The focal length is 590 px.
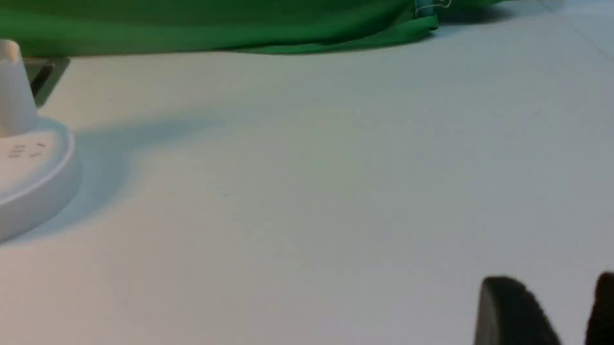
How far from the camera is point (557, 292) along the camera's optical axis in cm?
32.5

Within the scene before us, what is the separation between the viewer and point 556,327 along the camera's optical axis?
0.304 metres

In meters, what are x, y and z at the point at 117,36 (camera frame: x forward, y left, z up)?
(0.618, 0.194, 0.140)

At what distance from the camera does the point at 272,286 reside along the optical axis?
0.341 m

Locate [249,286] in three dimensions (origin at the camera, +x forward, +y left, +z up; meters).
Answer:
(0.342, 0.033, -0.066)

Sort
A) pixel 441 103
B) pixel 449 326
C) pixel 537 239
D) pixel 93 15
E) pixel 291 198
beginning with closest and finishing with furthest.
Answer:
pixel 449 326 < pixel 537 239 < pixel 291 198 < pixel 441 103 < pixel 93 15

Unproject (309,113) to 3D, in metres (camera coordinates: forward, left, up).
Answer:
(0.513, -0.002, 0.052)

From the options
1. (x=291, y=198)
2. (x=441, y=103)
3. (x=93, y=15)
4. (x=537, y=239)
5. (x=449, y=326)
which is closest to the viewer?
(x=449, y=326)

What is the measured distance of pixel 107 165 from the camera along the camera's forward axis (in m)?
0.458

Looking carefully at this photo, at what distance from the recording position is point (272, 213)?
39.6cm

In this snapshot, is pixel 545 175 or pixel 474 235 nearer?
pixel 474 235

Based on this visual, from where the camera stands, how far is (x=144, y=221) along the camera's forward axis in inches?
15.66

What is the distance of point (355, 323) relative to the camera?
0.314m

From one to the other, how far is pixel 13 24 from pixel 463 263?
19.27 inches

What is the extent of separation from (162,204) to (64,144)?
84mm

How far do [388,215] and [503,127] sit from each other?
0.506ft

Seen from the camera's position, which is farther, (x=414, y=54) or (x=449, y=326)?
(x=414, y=54)

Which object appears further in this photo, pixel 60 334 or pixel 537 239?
pixel 537 239

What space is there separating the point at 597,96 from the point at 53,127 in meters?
0.454

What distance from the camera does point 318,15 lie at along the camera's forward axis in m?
0.637

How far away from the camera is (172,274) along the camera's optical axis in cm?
35.4

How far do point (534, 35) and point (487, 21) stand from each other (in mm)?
64

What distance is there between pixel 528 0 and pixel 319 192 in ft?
1.584
